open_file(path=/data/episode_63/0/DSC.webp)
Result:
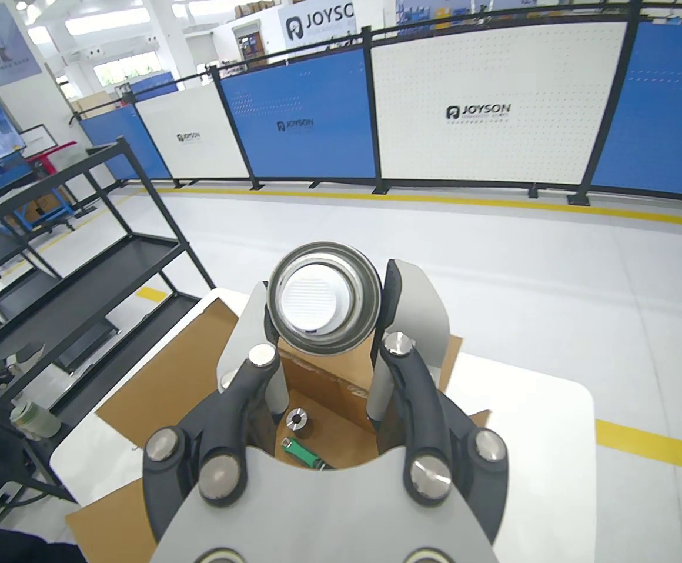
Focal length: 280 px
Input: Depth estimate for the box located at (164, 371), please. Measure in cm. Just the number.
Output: 42
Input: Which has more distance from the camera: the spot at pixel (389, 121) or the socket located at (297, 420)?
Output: spot at pixel (389, 121)
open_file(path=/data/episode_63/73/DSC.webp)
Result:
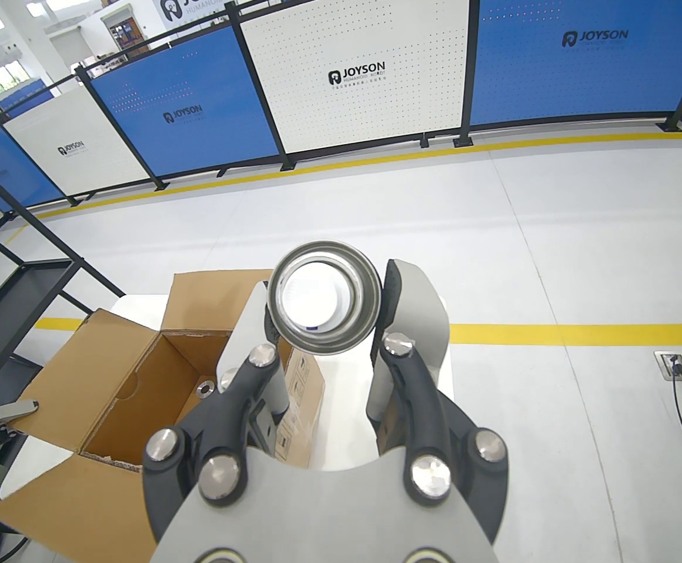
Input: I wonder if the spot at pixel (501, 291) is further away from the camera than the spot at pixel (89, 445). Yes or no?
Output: Yes
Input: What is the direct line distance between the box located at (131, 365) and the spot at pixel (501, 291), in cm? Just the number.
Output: 132
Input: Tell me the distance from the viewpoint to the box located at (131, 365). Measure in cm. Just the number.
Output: 51
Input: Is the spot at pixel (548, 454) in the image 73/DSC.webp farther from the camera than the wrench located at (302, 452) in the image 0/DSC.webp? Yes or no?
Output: Yes
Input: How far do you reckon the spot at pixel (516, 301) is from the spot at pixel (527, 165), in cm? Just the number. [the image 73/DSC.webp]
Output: 116
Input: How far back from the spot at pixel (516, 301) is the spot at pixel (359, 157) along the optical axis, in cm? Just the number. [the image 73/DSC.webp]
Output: 117
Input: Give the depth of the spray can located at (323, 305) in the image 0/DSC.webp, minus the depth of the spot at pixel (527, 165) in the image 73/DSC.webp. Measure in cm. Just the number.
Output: -171
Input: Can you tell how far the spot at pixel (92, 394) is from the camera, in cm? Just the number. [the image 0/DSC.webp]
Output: 106
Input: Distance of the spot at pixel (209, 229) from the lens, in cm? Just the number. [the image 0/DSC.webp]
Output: 265
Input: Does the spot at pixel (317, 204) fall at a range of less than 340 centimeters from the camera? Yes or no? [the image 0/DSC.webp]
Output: Yes
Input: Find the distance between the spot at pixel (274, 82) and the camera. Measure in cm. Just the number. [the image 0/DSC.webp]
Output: 228
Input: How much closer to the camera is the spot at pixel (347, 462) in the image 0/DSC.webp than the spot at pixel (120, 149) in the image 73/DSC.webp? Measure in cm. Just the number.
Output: 204
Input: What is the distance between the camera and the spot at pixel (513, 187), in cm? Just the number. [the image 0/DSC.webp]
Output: 213
